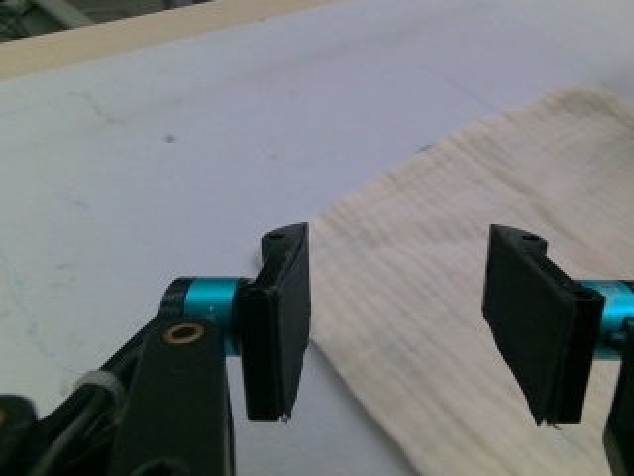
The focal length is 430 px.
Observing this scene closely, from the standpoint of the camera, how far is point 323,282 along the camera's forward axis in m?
0.195

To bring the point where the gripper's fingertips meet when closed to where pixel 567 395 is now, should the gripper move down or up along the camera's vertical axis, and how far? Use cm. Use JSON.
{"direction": "down", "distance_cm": 2.0}

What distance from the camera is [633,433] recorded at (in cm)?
6.2

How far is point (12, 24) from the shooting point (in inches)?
63.30

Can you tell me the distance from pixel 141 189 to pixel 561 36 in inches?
15.07

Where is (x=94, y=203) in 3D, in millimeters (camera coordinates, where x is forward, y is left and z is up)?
(215, 106, 17)

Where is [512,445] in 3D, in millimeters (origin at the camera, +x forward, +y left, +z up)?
(155, -74, -78)

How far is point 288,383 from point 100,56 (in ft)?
0.957

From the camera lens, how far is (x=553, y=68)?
0.338m

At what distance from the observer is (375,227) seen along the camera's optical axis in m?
0.218

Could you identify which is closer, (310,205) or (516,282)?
(516,282)

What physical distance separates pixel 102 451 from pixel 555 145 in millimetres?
297

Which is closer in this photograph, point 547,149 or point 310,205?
point 310,205

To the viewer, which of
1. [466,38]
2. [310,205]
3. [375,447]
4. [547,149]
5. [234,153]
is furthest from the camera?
[466,38]

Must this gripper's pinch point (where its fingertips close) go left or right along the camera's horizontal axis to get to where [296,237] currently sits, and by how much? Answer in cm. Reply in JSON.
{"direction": "left", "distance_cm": 2.5}

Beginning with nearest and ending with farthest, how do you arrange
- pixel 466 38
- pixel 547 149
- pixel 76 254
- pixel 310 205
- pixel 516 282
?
pixel 516 282 → pixel 76 254 → pixel 310 205 → pixel 547 149 → pixel 466 38

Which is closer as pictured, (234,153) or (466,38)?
(234,153)

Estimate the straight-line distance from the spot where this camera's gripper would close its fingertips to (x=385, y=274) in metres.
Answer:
0.089

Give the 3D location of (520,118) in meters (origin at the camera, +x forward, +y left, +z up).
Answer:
(0.289, -0.143, 0.084)

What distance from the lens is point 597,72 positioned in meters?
0.339

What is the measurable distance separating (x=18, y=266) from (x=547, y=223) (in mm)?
256

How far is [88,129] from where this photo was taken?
247mm

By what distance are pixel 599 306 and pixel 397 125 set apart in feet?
0.722

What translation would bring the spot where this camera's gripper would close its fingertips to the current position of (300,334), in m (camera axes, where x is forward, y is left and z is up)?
(-0.021, 0.024, -0.013)

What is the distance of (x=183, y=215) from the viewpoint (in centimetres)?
21.4

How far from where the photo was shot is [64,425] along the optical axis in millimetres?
61

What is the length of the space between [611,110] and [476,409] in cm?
27.1
